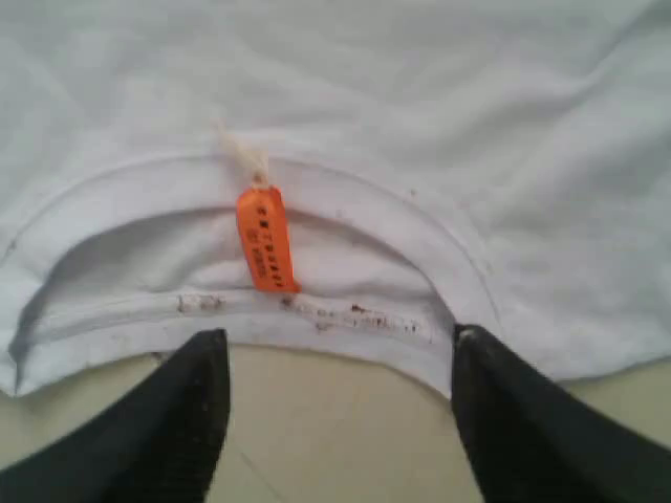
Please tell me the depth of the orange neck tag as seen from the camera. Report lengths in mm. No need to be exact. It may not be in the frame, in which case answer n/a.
176 millimetres
